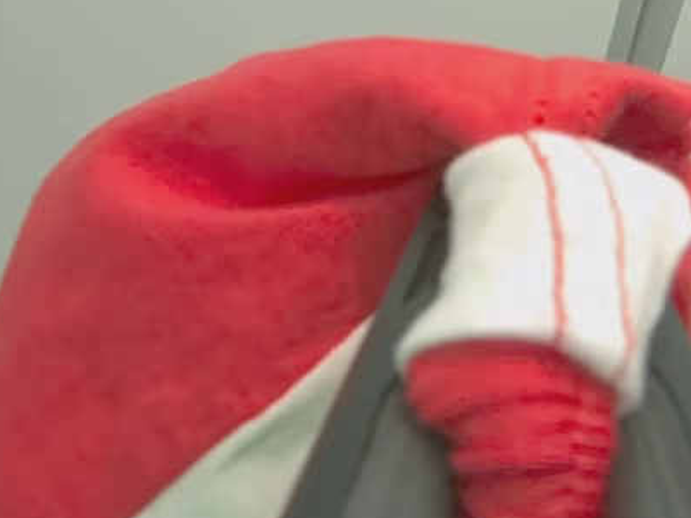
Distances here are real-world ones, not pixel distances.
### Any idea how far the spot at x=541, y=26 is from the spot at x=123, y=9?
35 centimeters.

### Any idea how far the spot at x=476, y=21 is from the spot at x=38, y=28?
33 centimeters.

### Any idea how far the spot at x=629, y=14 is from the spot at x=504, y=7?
14 centimeters.

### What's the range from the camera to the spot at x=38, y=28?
57 centimeters.

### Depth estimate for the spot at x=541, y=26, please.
71 centimeters.

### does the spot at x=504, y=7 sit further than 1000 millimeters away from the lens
No.

